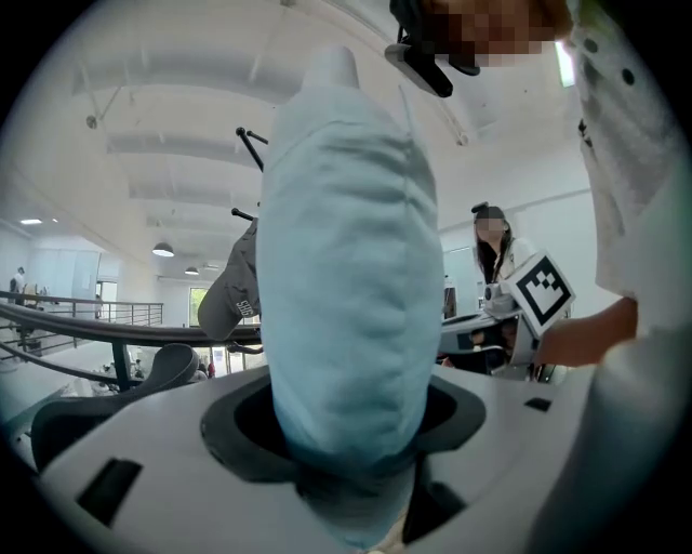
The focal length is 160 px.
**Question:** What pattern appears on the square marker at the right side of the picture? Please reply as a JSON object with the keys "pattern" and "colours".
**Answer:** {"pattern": "blocky square fiducial-style code", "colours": ["black", "white"]}

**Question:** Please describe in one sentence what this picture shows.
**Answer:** A fisheye view shows a light blue fabric-covered object standing upright close to the camera, inside a bright, white-walled room with railings, a grey cap and a person in the background.

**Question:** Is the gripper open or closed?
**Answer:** The state of the gripper cannot be determined with certainty, as its jaws are not clearly visible.

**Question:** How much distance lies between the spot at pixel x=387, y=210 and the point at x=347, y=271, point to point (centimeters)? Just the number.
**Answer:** 2.5

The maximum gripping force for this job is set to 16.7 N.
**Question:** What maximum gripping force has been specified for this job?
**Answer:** The maximum gripping force specified for this job is 16.7 N.

